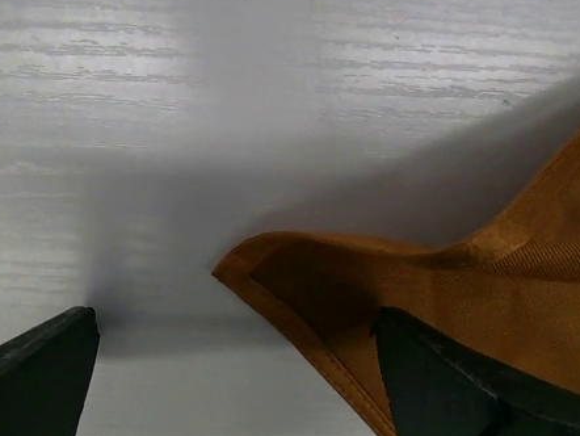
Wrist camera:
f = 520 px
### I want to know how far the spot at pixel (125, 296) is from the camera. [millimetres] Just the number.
145

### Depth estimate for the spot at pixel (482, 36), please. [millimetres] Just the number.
133

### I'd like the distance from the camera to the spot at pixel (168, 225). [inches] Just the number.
5.5

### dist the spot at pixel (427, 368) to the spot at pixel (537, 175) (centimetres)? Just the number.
7.1

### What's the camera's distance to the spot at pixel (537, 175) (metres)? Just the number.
0.146

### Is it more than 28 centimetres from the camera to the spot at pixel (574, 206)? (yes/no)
No.

